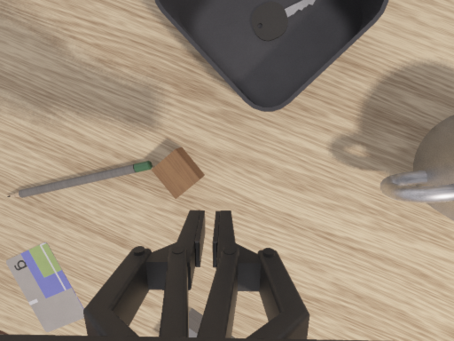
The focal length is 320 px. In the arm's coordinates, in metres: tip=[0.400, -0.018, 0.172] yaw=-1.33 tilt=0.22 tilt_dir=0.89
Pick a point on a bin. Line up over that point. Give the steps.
Bin: pixel (277, 57)
Where the gripper would land: (236, 177)
Offset right in the image ~ 0.032 m
Offset up in the image ~ 0.098 m
Image right, in the arm's axes = (cos(yaw), sin(yaw)) = (cos(-1.33), sin(-1.33)) = (0.238, -0.971)
Image up, in the arm's axes = (-sin(yaw), cos(yaw)) = (0.971, 0.238)
Move = offset right * image right + offset up * image up = 0.032 * (0.238, -0.971) + 0.098 * (0.971, 0.238) = (0.103, -0.008) m
New position = tip + move = (0.400, -0.018) + (0.103, -0.008) = (0.503, -0.026) m
Length of the move = sqrt(0.103**2 + (-0.008)**2) = 0.103 m
Lined up already (within 0.02 m)? 0.103 >= 0.02, so no
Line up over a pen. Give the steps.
Pen: pixel (83, 179)
Where the gripper would land: (236, 177)
Offset right in the image ~ -0.137 m
Offset up in the image ~ -0.005 m
Image right, in the arm's axes = (cos(yaw), sin(yaw)) = (cos(-1.33), sin(-1.33)) = (0.238, -0.971)
Image up, in the arm's axes = (-sin(yaw), cos(yaw)) = (0.971, 0.238)
Move = offset right * image right + offset up * image up = -0.137 * (0.238, -0.971) + (-0.005) * (0.971, 0.238) = (-0.037, 0.132) m
New position = tip + move = (0.400, -0.018) + (-0.037, 0.132) = (0.363, 0.114) m
Length of the move = sqrt((-0.037)**2 + 0.132**2) = 0.137 m
Lined up already (within 0.02 m)? 0.137 >= 0.02, so no
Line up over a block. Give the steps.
Block: pixel (177, 172)
Where the gripper would land: (236, 177)
Offset right in the image ~ -0.047 m
Offset up in the image ~ 0.006 m
Image right, in the arm's axes = (cos(yaw), sin(yaw)) = (cos(-1.33), sin(-1.33)) = (0.238, -0.971)
Image up, in the arm's axes = (-sin(yaw), cos(yaw)) = (0.971, 0.238)
Move = offset right * image right + offset up * image up = -0.047 * (0.238, -0.971) + 0.006 * (0.971, 0.238) = (-0.005, 0.047) m
New position = tip + move = (0.400, -0.018) + (-0.005, 0.047) = (0.395, 0.029) m
Length of the move = sqrt((-0.005)**2 + 0.047**2) = 0.047 m
Lined up already (within 0.02 m)? 0.047 >= 0.02, so no
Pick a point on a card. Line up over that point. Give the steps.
Card: pixel (46, 287)
Where the gripper would land: (236, 177)
Offset right in the image ~ -0.192 m
Offset up in the image ~ -0.120 m
Image right, in the arm's axes = (cos(yaw), sin(yaw)) = (cos(-1.33), sin(-1.33)) = (0.238, -0.971)
Image up, in the arm's axes = (-sin(yaw), cos(yaw)) = (0.971, 0.238)
Move = offset right * image right + offset up * image up = -0.192 * (0.238, -0.971) + (-0.120) * (0.971, 0.238) = (-0.162, 0.158) m
New position = tip + move = (0.400, -0.018) + (-0.162, 0.158) = (0.238, 0.140) m
Length of the move = sqrt((-0.162)**2 + 0.158**2) = 0.226 m
Lined up already (within 0.02 m)? 0.226 >= 0.02, so no
